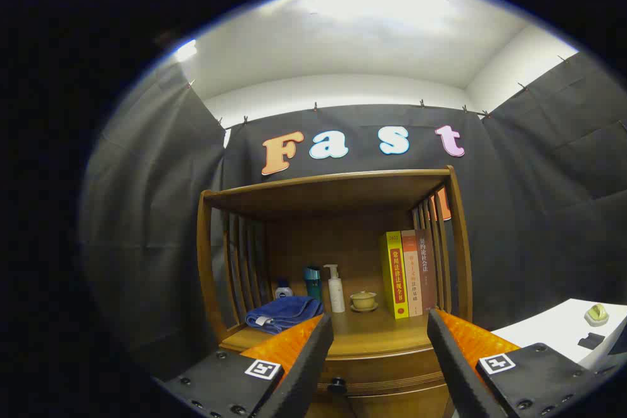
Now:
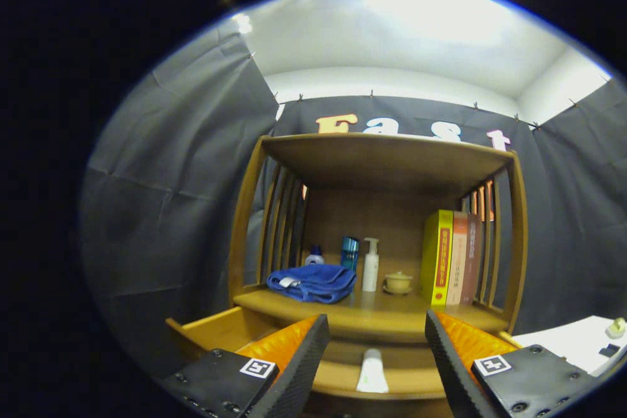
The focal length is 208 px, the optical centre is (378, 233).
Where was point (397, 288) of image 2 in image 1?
[363, 306]
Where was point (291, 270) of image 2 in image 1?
[263, 308]
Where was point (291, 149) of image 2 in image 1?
[234, 200]
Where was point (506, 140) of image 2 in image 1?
[455, 135]
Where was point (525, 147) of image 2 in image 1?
[476, 138]
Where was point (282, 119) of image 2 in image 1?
[230, 145]
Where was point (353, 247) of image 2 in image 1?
[314, 276]
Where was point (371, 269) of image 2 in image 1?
[336, 292]
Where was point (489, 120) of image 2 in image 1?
[437, 115]
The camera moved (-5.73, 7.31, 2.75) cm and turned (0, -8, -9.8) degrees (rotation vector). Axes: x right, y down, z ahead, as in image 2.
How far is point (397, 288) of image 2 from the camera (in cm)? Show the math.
Same point in image 1: (363, 306)
Lens distortion: too large to triangulate
Estimated depth ≈ 57.0 cm
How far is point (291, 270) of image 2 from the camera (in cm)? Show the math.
Same point in image 1: (263, 308)
Lens distortion: too large to triangulate
Estimated depth ≈ 46.5 cm
